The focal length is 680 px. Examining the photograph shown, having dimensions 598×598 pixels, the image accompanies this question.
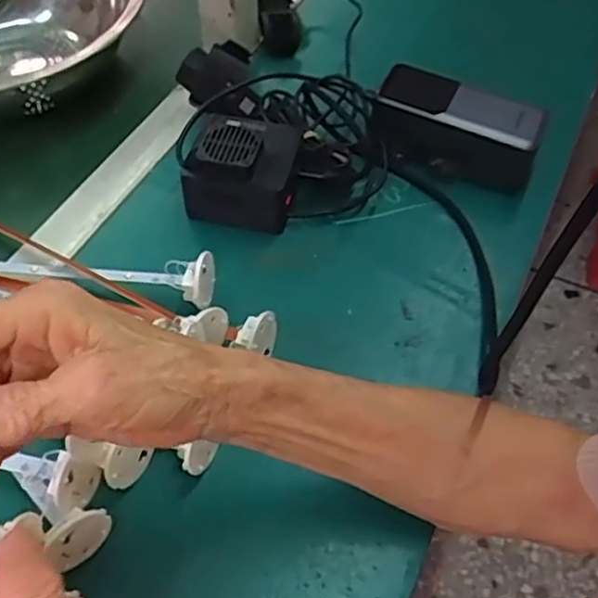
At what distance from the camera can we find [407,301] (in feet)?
1.562

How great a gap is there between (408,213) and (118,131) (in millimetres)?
275

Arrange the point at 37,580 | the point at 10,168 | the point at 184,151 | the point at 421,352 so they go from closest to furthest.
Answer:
1. the point at 37,580
2. the point at 421,352
3. the point at 184,151
4. the point at 10,168

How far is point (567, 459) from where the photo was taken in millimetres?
347

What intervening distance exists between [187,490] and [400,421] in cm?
13.2

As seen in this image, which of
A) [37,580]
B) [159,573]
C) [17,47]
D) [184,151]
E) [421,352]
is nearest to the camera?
[37,580]

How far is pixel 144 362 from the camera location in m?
0.264

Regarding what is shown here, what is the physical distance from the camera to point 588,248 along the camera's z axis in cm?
144.4

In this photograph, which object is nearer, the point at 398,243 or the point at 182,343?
the point at 182,343

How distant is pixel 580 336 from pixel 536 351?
0.345 ft

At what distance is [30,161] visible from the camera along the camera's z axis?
1.994 feet

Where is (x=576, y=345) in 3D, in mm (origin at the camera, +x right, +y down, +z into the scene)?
(559, 93, 1371)

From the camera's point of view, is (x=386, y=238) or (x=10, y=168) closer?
(x=386, y=238)

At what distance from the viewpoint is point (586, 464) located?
0.340 meters

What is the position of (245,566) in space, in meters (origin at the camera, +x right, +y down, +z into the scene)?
(-0.029, 0.144, 0.368)

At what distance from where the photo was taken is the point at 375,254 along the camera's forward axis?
496mm

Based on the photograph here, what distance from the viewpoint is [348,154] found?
53.7 centimetres

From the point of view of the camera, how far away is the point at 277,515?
38.5 cm

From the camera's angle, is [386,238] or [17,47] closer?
[386,238]

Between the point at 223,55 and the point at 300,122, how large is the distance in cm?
9.5

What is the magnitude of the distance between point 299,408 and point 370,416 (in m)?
0.038

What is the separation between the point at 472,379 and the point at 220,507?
175mm

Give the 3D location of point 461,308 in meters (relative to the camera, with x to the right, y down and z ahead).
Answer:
(0.111, 0.006, 0.468)
